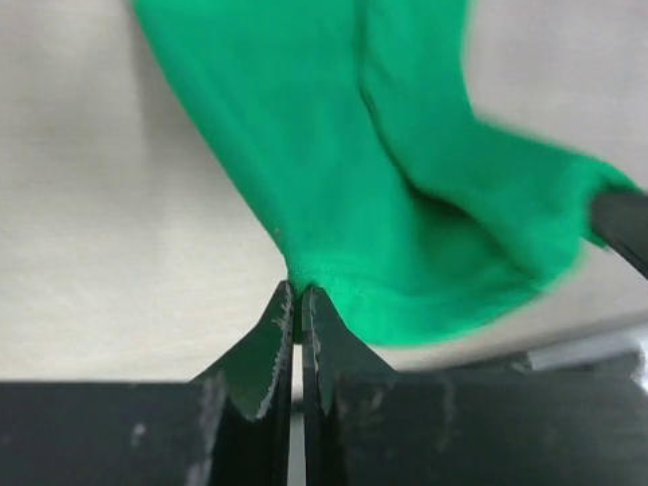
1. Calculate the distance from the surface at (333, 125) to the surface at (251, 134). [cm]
5.0 cm
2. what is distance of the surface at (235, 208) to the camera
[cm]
29.5 cm
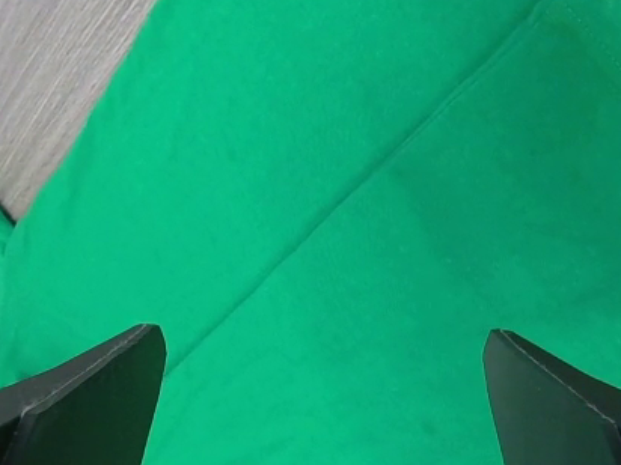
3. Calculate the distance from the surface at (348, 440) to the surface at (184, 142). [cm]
17.9 cm
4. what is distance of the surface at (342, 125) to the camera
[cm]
26.3 cm
